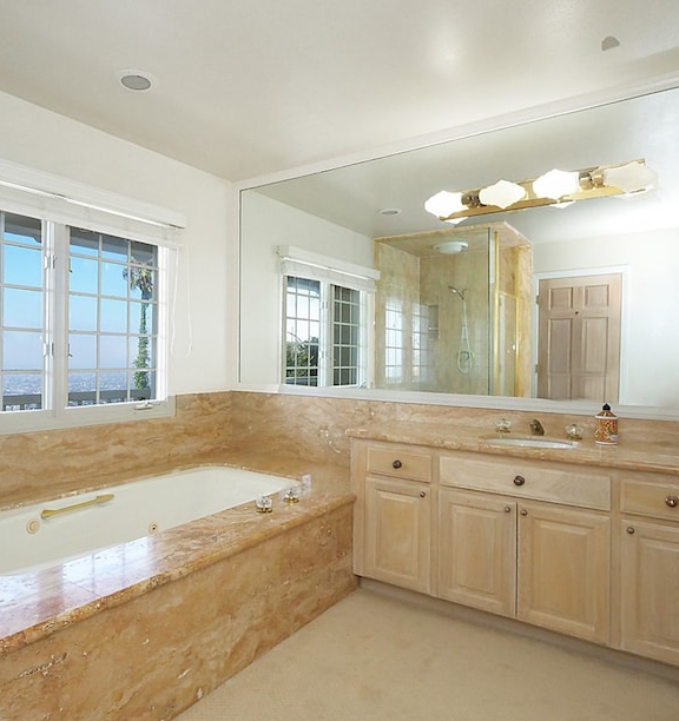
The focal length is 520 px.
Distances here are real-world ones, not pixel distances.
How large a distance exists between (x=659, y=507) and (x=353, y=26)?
2129mm

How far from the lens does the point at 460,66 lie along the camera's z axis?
2244mm

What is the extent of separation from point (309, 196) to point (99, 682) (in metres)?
2.89

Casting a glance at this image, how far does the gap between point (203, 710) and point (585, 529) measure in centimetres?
157

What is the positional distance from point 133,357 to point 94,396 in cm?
34

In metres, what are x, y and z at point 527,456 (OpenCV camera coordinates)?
(0.79, 0.41, 2.19)

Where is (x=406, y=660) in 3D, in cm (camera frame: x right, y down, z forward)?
(27, 122, 210)

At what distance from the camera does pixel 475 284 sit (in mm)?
2859

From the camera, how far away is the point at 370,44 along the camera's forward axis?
2.10 meters

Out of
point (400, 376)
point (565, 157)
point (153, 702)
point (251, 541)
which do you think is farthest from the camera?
point (400, 376)

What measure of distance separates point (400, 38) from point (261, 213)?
1845 millimetres

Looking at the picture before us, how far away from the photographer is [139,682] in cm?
163

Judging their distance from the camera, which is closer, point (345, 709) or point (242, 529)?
point (345, 709)

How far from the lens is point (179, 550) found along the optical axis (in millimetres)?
1893

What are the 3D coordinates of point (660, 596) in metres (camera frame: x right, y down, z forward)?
(1.19, 0.87, 1.90)

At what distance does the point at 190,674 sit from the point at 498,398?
6.16 ft

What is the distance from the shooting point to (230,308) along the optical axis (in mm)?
3818

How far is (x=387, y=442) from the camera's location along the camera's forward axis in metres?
2.59

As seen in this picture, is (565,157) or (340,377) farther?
(340,377)

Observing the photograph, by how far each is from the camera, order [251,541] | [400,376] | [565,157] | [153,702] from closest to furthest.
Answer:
[153,702] → [251,541] → [565,157] → [400,376]

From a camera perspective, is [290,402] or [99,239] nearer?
[99,239]

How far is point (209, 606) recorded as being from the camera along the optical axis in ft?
6.14

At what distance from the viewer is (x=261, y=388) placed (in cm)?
372
